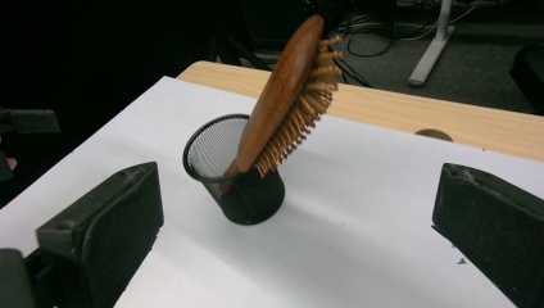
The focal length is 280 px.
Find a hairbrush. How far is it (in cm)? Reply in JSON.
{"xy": [295, 99], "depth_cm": 16.5}
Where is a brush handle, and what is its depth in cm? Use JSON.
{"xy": [280, 93], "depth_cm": 16.0}
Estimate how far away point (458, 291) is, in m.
0.232
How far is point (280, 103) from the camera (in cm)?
16.2
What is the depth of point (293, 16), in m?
1.521
